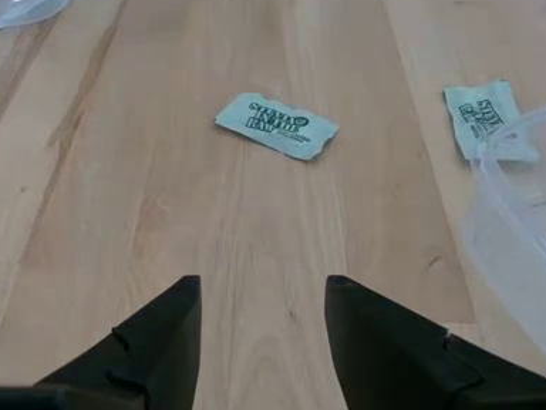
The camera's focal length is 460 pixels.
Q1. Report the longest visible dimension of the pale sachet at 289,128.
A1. 5.8cm

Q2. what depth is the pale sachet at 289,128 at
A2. 24.7cm

